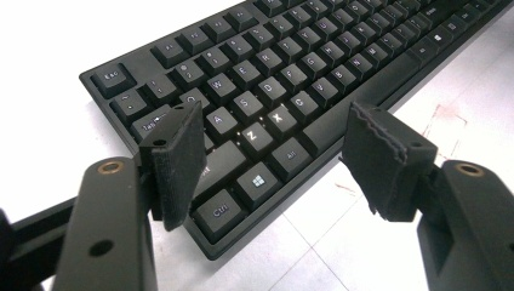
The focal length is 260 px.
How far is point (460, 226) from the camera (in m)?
0.057
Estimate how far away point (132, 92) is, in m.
0.145
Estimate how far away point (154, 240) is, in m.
0.131
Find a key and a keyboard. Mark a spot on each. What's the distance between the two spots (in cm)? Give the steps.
Key: pixel (218, 215), depth ~ 12.4 cm
Keyboard: pixel (277, 61), depth ~ 16.8 cm
Offset in the image plane ~ 9.2 cm
Depth offset = 16.8 - 12.4 = 4.4 cm
Total distance = sqrt(offset in the image plane**2 + depth offset**2) = sqrt(9.2**2 + 4.4**2) = 10.2 cm
